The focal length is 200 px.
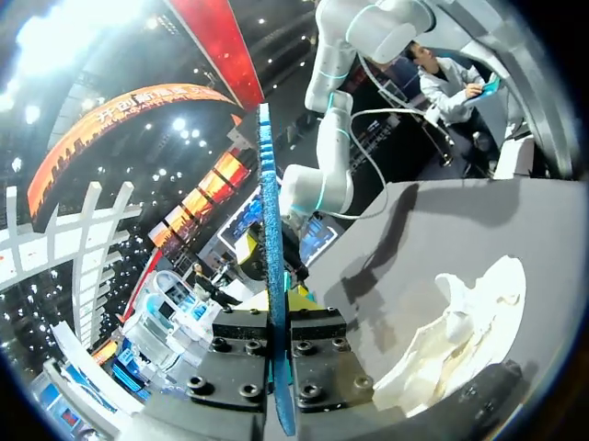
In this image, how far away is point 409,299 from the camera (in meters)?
0.321

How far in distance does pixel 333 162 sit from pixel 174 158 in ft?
17.867

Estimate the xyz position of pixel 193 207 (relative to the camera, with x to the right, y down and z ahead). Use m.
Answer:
(-2.941, -0.401, 5.546)

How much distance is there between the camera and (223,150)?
5450mm

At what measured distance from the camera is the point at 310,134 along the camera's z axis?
2.587 m

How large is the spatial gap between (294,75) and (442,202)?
2594mm

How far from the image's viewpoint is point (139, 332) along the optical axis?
424.7 centimetres

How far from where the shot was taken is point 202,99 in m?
3.778

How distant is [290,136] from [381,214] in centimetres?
221.6

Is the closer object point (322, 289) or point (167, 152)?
point (322, 289)

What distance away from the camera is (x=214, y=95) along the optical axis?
12.672ft

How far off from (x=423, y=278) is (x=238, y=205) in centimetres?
559.6

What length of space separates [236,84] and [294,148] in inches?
107.09

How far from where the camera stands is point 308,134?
8.493 feet

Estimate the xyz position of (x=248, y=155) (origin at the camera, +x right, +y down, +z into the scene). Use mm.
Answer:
(-1202, -1914, 5491)

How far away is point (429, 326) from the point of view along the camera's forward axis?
14.9 centimetres

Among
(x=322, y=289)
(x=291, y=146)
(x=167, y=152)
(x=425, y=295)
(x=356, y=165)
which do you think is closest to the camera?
(x=425, y=295)

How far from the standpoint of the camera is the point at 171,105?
3307 mm

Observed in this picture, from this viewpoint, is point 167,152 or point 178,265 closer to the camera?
point 167,152

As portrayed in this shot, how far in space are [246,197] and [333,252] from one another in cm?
500.5

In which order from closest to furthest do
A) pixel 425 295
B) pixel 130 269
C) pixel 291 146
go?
pixel 425 295 → pixel 291 146 → pixel 130 269

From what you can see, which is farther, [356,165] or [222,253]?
[222,253]

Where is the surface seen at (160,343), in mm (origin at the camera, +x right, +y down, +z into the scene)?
(-4343, 4189, 4542)
